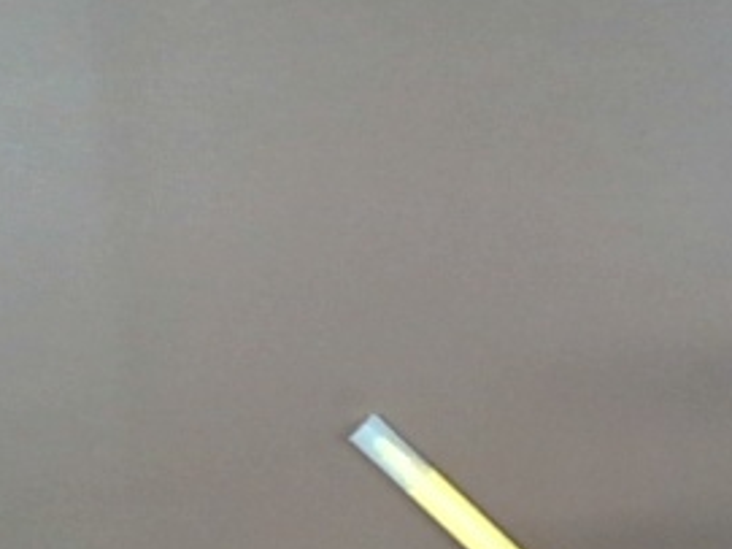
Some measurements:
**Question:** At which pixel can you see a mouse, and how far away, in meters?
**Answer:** Not in the image

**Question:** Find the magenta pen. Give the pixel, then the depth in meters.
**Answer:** No magenta pen visible

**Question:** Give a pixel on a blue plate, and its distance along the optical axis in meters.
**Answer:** Not found

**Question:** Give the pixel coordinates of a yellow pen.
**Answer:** (465,534)

